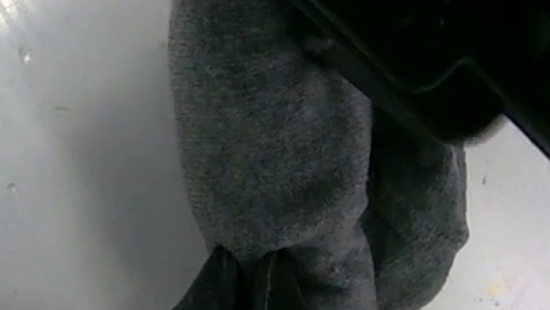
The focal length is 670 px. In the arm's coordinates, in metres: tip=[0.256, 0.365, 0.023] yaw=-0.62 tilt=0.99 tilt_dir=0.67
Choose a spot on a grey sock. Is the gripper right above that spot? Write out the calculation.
Grey sock: pixel (288, 163)
Spot straight below the gripper: (229, 260)
Offset right in the image ≈ 0.000 m
Offset up in the image ≈ 0.021 m
Image right, in the arm's axes = (cos(yaw), sin(yaw)) = (cos(-0.62), sin(-0.62)) = (0.814, -0.581)
Image up, in the arm's axes = (-sin(yaw), cos(yaw)) = (0.581, 0.814)
Move = offset right × image right + offset up × image up = 0.000 × (0.814, -0.581) + 0.021 × (0.581, 0.814) = (0.012, 0.017) m
New position = tip + move = (0.256, 0.365) + (0.012, 0.017) = (0.268, 0.382) m
Length of the move = √(0.012² + 0.017²) = 0.021 m
Lined up (within 0.02 m)? 0.021 ≥ 0.02, so no
